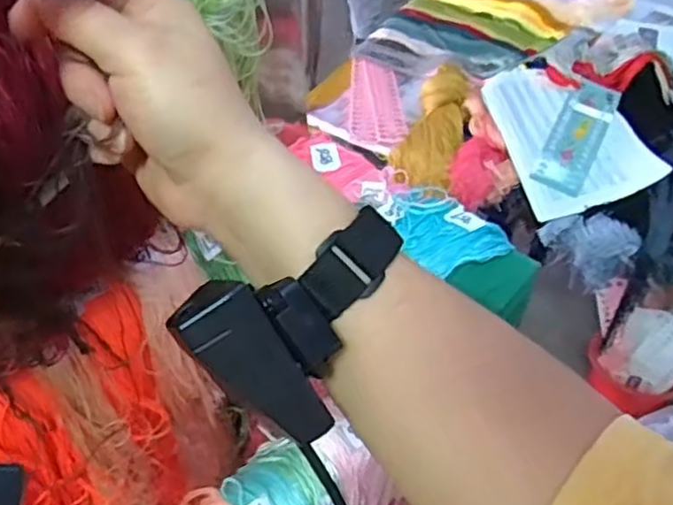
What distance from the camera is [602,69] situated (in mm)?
1478

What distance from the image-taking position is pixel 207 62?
0.270m

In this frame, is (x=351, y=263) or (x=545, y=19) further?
(x=545, y=19)

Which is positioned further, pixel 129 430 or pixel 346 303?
pixel 129 430

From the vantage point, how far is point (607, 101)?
1.430m

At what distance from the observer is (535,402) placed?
0.281m

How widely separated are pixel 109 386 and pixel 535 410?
0.956 feet

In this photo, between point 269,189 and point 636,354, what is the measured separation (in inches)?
62.93

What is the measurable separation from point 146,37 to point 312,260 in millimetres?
104

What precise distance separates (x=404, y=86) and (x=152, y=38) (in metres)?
1.361

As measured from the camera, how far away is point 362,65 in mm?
1612

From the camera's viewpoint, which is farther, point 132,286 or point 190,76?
point 132,286

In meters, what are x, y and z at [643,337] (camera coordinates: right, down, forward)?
(0.693, 0.198, 1.683)

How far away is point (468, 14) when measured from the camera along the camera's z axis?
1.758 m

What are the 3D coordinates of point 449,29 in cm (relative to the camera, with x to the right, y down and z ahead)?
(25.3, -51.0, 170.7)

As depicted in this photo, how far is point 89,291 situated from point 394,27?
1406mm

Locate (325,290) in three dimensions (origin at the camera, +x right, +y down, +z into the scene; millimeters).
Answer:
(-5, 15, 272)

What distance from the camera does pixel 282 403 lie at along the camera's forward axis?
0.855 feet

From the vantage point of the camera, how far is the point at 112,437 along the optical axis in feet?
1.524

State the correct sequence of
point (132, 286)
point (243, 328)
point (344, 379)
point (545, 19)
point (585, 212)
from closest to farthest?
point (243, 328) → point (344, 379) → point (132, 286) → point (585, 212) → point (545, 19)

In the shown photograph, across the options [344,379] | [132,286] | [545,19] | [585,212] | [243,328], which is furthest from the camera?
[545,19]

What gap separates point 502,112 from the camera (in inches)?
52.78

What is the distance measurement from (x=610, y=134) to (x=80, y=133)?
49.59 inches
